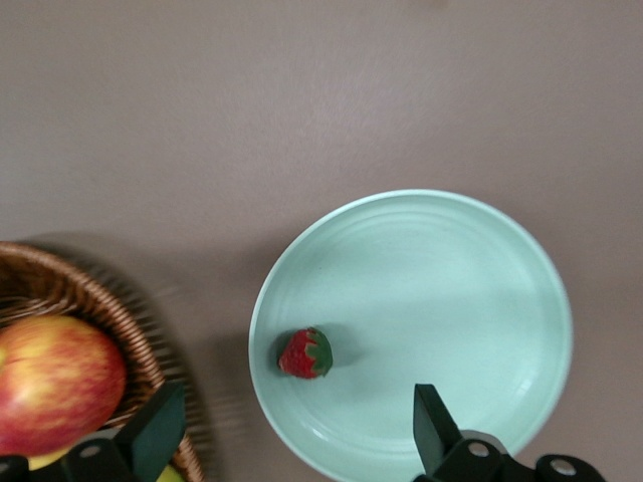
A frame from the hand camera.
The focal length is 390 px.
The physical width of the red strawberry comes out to 3.0 cm.
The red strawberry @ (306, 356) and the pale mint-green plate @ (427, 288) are 9.0 cm apart.
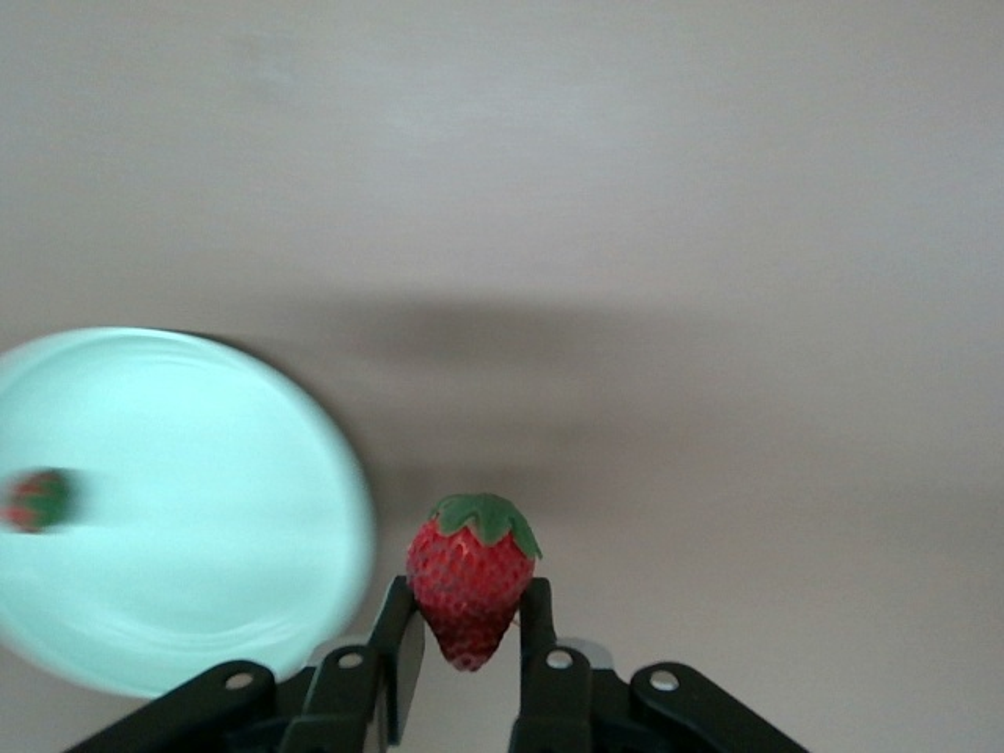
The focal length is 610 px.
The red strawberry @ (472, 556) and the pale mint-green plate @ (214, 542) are 23.7 cm apart.
